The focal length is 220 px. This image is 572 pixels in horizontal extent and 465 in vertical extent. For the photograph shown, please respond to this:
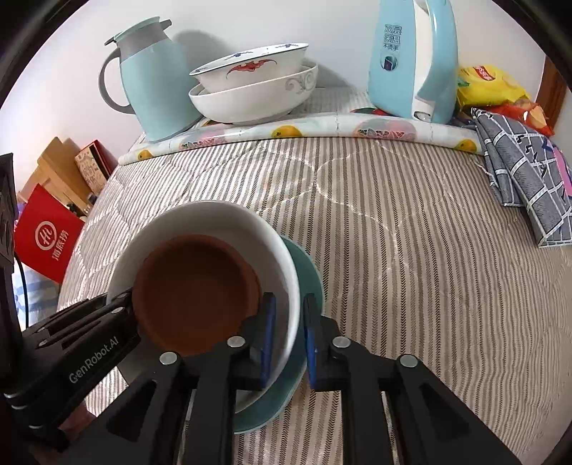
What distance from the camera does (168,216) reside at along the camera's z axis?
0.124 metres

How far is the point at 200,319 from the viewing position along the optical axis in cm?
11.4

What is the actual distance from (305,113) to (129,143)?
54.2 centimetres

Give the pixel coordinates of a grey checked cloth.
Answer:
[526, 179]

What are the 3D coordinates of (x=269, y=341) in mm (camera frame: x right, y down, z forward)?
(-8, 39, 81)

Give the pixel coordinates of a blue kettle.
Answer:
(411, 61)

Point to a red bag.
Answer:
(47, 233)

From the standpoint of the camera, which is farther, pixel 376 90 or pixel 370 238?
pixel 376 90

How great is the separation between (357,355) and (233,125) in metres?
0.301

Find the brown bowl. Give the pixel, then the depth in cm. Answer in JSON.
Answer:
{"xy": [193, 286], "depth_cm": 12.0}

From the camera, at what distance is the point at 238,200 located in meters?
0.220

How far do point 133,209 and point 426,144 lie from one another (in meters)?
0.410

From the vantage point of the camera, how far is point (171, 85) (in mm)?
253

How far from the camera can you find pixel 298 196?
21.2 cm

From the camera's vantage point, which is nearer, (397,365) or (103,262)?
(397,365)

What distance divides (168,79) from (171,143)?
0.119 meters

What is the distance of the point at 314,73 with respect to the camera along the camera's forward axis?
0.733 feet

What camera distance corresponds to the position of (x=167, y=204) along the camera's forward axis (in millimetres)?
239

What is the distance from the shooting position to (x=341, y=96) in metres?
0.311

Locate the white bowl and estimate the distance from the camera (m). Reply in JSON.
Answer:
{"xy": [215, 218], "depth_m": 0.128}

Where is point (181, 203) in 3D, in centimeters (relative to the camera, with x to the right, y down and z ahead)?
(-12.9, -4.7, 23.5)

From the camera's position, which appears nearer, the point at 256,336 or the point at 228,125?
the point at 256,336

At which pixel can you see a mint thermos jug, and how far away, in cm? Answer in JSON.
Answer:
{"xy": [154, 82], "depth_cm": 23.0}
